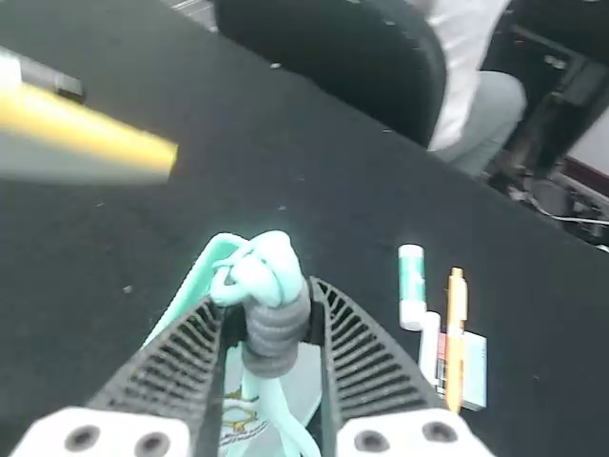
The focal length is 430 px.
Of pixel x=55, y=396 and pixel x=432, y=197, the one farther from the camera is pixel x=432, y=197.
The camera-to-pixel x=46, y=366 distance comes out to 31.5 centimetres.
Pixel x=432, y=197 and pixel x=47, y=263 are 36.9 centimetres apart.
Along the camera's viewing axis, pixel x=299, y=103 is 51.8 centimetres out.
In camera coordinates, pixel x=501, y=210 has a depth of 46.1 centimetres.
